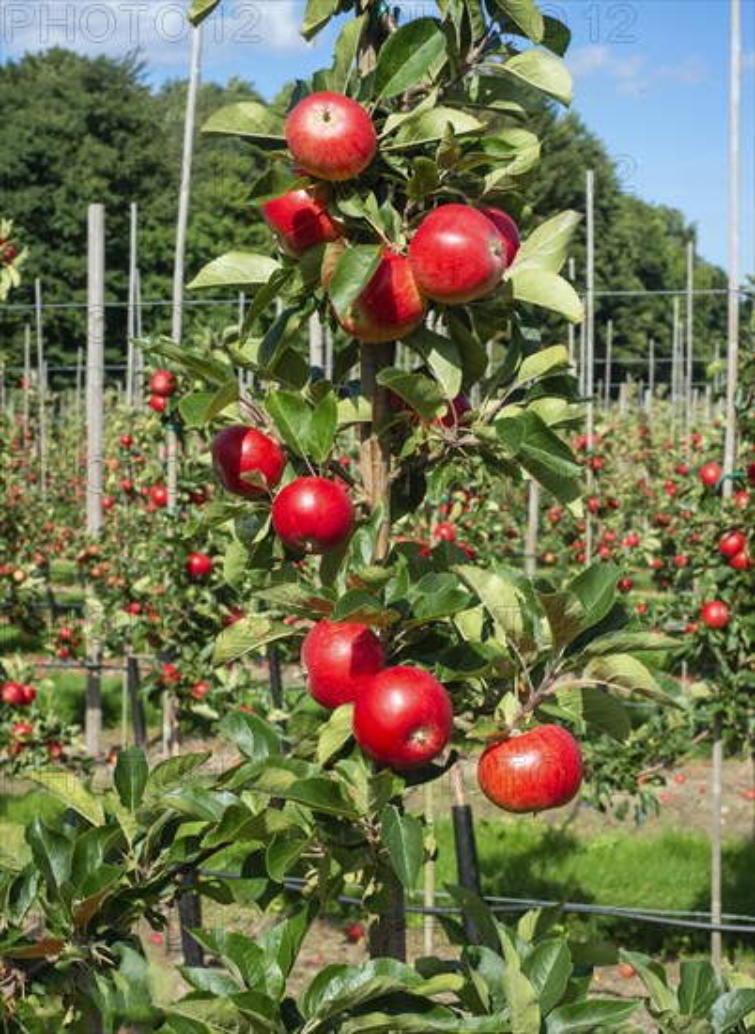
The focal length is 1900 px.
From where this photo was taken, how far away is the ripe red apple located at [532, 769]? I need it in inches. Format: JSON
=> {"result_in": 52.8}
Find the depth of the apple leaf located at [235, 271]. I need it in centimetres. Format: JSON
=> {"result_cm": 154.2}
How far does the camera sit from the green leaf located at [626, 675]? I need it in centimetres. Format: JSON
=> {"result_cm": 136.8}
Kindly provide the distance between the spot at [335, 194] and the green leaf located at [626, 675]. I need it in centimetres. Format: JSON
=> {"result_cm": 42.3}
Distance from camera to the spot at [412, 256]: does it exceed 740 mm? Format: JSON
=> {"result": true}
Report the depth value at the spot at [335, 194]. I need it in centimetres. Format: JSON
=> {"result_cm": 144.2}
